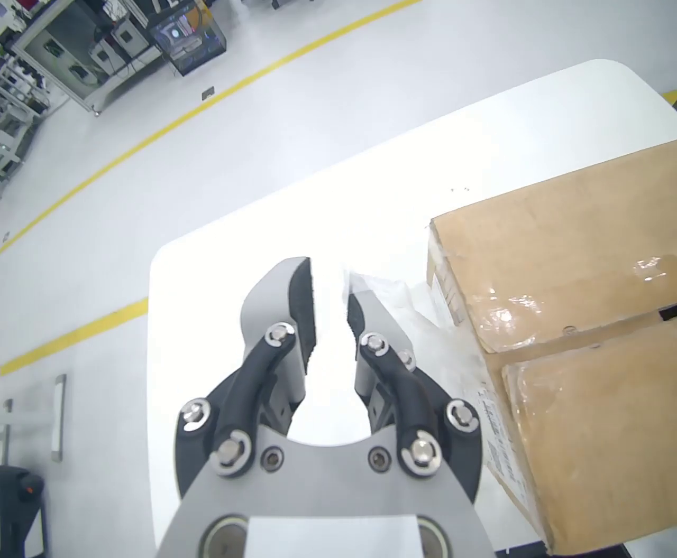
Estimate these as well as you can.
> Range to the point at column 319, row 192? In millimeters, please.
471 mm
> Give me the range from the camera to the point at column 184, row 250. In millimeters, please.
534 mm
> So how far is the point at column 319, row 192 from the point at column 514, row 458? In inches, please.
17.6 in
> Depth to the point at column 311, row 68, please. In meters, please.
1.614 m
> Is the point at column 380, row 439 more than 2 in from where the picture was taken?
yes
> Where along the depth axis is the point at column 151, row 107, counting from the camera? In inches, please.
82.5 in
